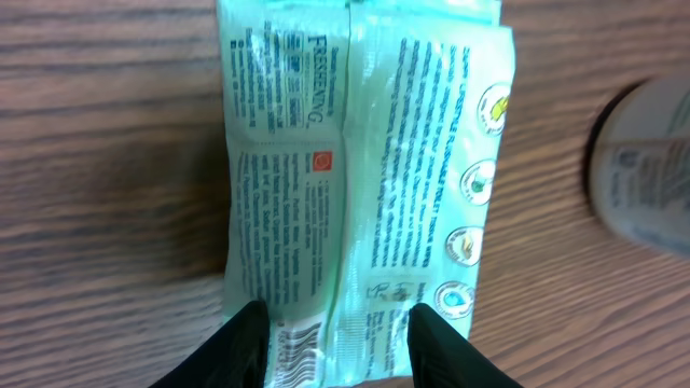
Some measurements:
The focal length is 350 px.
> Vertical offset of the green wipes pack at <368, 84> w.r.t. gripper axis, gripper frame. Roughly is fine.
Up: 0.06 metres
> Need to know: does aligning with the barcode at <298, 343> require a leftward move of the jaws?
Yes
> So how far away from us is the barcode at <298, 343> in this picture? Roughly is fine.
0.10 metres
> How far should the fingers shift up or down, in the wrist frame, to be in line with the barcode at <298, 343>? Roughly is fine.
Down: 0.01 metres
